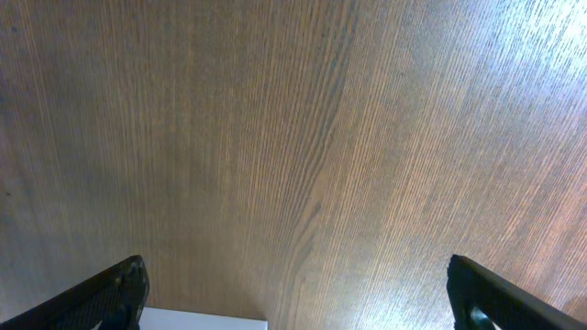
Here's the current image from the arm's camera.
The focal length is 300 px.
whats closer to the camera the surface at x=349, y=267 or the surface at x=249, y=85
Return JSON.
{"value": "surface at x=249, y=85"}

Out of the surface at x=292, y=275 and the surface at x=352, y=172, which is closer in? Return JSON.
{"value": "surface at x=352, y=172"}

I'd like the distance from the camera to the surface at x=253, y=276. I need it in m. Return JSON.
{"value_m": 0.337}

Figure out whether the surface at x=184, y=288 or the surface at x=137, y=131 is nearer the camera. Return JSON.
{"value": "surface at x=137, y=131"}

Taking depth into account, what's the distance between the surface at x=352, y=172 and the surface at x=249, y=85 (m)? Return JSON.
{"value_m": 0.123}

